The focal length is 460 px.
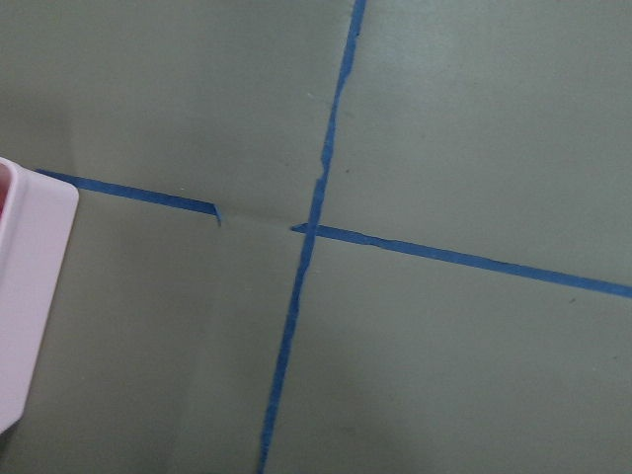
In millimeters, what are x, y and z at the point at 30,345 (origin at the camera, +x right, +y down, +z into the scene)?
(-250, 96, 397)

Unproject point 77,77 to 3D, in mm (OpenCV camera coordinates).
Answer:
(-218, -144, 415)

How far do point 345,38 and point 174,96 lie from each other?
0.163 m

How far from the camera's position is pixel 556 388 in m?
0.410

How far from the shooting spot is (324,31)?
411mm

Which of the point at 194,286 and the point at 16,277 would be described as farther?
the point at 194,286

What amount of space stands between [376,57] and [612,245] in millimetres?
271

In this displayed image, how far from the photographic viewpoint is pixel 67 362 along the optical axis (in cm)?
41.6

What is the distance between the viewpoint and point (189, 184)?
0.414 m

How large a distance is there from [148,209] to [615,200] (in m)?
0.421

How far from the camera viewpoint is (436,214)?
411 millimetres

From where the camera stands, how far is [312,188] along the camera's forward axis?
41.2cm

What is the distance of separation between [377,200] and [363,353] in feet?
0.452

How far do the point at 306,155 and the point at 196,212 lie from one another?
0.113 meters

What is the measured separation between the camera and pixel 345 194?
0.411m

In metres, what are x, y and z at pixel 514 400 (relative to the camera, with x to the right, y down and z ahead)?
(0.178, 0.149, 0.411)

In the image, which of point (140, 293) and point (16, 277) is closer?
point (16, 277)

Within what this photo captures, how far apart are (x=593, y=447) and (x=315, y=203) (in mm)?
334

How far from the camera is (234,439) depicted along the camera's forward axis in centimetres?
41.5

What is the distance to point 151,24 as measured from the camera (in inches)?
16.29

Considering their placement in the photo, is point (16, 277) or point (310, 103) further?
point (310, 103)
